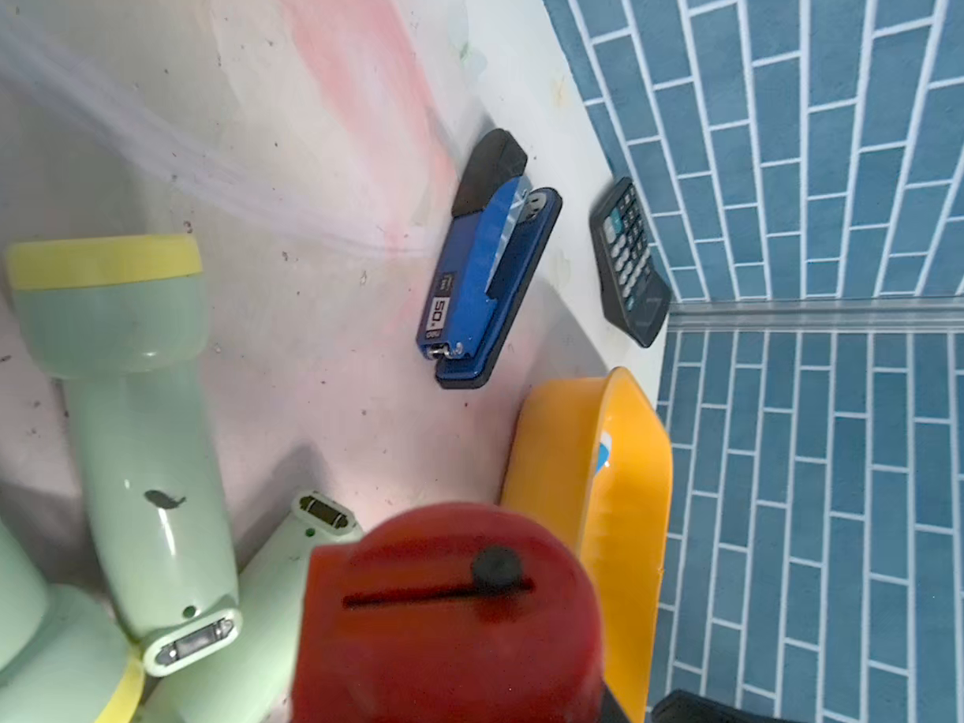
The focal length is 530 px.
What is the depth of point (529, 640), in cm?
6.5
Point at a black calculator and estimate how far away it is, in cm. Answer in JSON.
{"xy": [633, 286], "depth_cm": 55.1}
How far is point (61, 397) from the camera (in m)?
0.160
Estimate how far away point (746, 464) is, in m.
0.716
